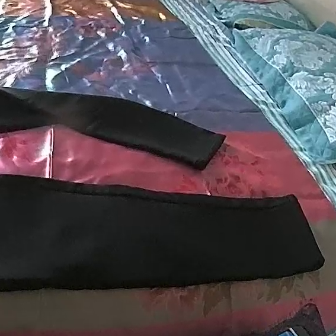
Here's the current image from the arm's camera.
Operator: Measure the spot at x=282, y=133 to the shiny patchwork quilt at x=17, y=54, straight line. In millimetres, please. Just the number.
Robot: 632
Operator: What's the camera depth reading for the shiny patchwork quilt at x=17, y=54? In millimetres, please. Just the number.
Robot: 800
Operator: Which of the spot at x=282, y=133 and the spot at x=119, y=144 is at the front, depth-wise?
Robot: spot at x=119, y=144
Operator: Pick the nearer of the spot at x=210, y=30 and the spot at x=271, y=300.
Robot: spot at x=271, y=300
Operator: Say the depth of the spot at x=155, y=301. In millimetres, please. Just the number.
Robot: 372
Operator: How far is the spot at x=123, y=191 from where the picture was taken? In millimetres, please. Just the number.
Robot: 476
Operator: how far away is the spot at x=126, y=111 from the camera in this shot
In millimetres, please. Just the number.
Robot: 650
